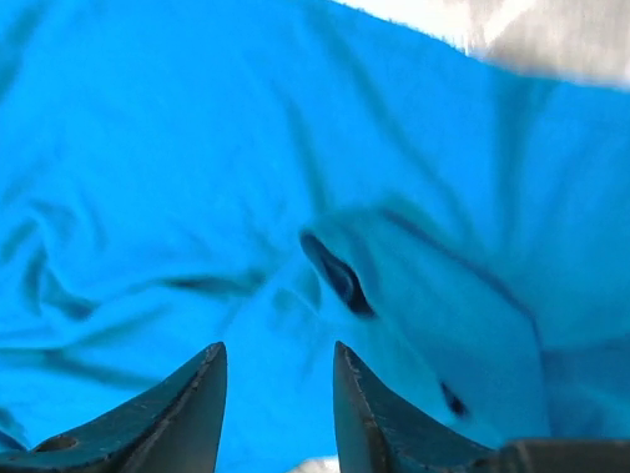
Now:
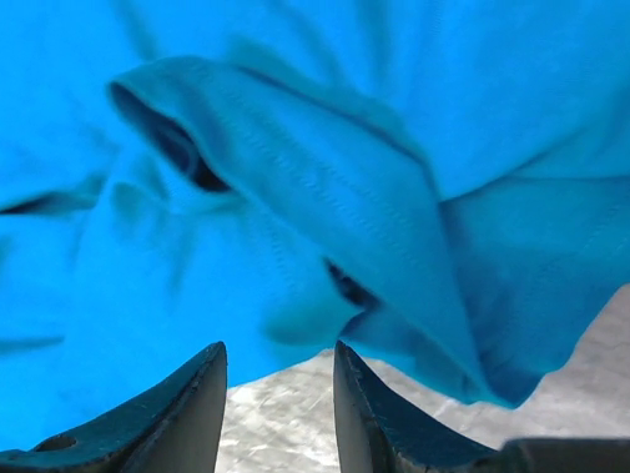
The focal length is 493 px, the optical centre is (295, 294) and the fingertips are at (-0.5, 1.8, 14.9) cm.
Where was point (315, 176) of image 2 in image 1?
[443, 315]
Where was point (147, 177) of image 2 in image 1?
[306, 289]
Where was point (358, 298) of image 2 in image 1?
[459, 409]
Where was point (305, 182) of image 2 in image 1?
[434, 318]
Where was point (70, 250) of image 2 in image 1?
[220, 323]
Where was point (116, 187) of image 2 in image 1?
[277, 291]
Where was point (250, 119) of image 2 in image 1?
[398, 264]
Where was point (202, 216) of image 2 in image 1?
[343, 325]
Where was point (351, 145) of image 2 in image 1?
[474, 291]
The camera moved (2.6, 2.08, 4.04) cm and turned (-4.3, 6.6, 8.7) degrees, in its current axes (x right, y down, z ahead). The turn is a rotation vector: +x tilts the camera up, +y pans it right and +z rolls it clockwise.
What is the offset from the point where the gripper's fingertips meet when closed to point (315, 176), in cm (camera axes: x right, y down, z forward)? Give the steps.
In image 1: (443, 315)
Lens distortion: small
Without the rotation = (443, 315) rotated by (4.3, -6.6, -8.7) degrees = (382, 260)
Disparity in y = 260 - 176 = 84 px
Pixels from centre = 260 - 294 = -34 px
Depth = (focal length * move down - pixels from centre * move ahead) / disparity = (493 * 2.08 - (-34) * 4.04) / 84 = (1025.44 - (-137.36)) / 84 = 1162.8 / 84 = 13.8 cm
Right of the camera = (x - centre x) * depth / focal length = (315 - 295) * 13.8 / 493 = 0.6 cm
Down from the camera = (y - centre y) * depth / focal length = (176 - 294) * 13.8 / 493 = -3.3 cm
Offset = (right, down, depth) - fingertips = (0.6, -3.3, 13.8) - (-0.5, 1.8, 14.9) = (1.1, -5.1, -1.1) cm
Between the fingers? no
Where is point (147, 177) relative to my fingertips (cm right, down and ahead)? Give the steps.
In image 1: (306, 289)
Lens distortion: small
Without the rotation = (306, 289) rotated by (4.3, -6.6, -8.7) degrees = (245, 255)
Disparity in x = 245 - 147 = 98 px
Pixels from centre = 245 - 295 = -50 px
Depth = (focal length * move right - pixels from centre * move ahead) / disparity = (493 * 2.6 - (-50) * 4.04) / 98 = (1281.8 - (-202)) / 98 = 1483.8 / 98 = 15.1 cm
Right of the camera = (x - centre x) * depth / focal length = (147 - 295) * 15.1 / 493 = -4.5 cm
Down from the camera = (y - centre y) * depth / focal length = (177 - 294) * 15.1 / 493 = -3.6 cm
Offset = (right, down, depth) - fingertips = (-4.5, -3.6, 15.1) - (-0.5, 1.8, 14.9) = (-4.0, -5.4, 0.2) cm
Between the fingers? no
